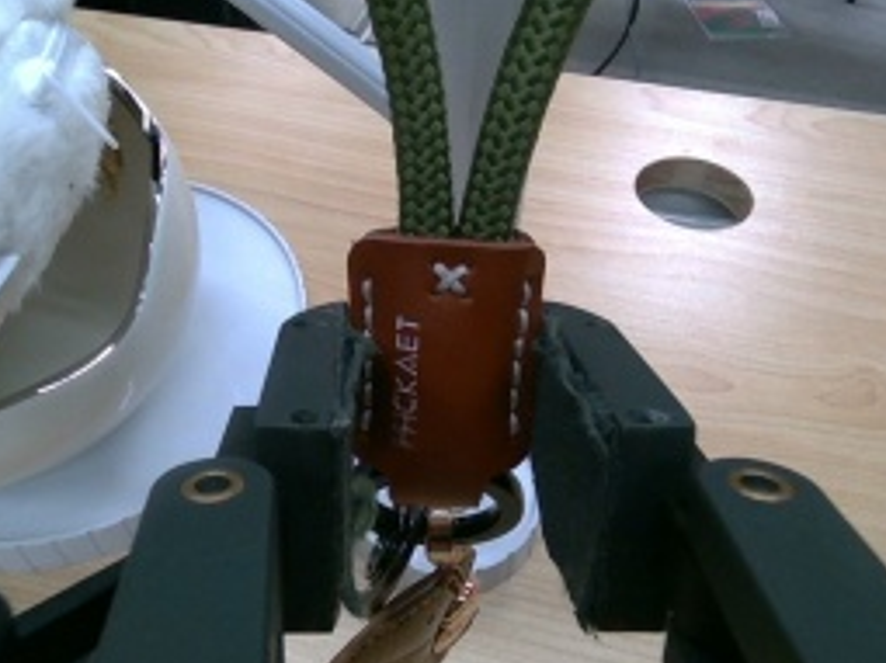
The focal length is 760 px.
What's the distance to the brown leather tag from the camera position? In centimeters, please.
8.2 cm
How broad is the brown leather tag? In centimeters, please.
1.9 cm
Figure out the length of the brown leather tag. In centimeters, please.
3.0 cm
